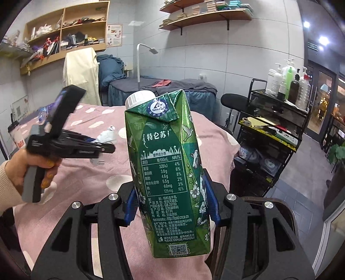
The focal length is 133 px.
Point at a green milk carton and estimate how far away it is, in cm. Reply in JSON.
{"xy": [168, 172], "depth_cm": 7.7}
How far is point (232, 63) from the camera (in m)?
1.008
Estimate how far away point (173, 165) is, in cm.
7.8
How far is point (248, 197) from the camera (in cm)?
24.6
